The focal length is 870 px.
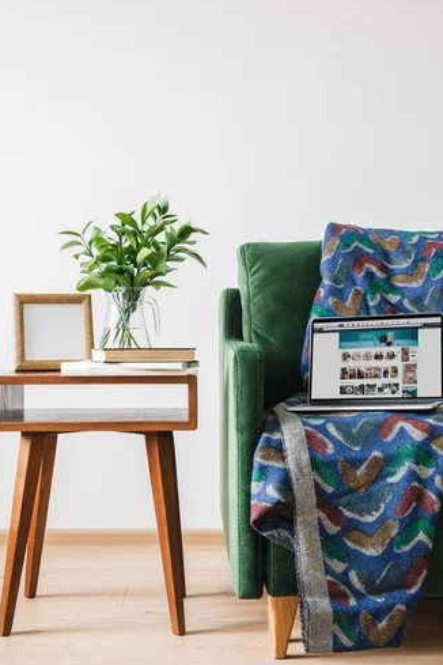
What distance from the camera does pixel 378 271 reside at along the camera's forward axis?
2.01 metres

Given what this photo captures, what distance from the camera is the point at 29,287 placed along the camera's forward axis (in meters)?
2.45

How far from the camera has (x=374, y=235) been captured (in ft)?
6.86

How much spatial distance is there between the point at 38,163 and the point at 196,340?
67 cm

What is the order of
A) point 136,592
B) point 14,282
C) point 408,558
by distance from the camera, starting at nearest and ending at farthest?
point 408,558, point 136,592, point 14,282

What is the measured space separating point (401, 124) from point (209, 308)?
2.47 ft

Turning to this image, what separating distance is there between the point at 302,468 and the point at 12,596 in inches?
25.4

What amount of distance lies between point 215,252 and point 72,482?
765 mm

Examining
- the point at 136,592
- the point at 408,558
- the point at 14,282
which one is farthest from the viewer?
the point at 14,282

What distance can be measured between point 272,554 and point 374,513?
19 cm

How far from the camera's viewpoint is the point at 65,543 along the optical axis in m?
2.45

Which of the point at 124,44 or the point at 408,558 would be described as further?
the point at 124,44

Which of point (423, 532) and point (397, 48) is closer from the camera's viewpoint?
point (423, 532)

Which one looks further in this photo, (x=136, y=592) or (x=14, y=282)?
(x=14, y=282)

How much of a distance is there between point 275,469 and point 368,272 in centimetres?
66

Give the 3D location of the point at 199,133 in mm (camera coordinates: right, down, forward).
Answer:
(-64, -562, 2457)

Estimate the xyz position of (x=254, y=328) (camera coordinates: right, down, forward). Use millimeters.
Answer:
(78, -10, 2040)

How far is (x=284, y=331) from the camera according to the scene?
2036 mm

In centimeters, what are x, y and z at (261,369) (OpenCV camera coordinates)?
(7, 7, 157)

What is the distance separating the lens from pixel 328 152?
2.47 meters

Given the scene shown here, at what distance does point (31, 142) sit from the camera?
8.05ft

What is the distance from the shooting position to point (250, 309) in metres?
2.06

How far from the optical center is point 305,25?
2462 millimetres
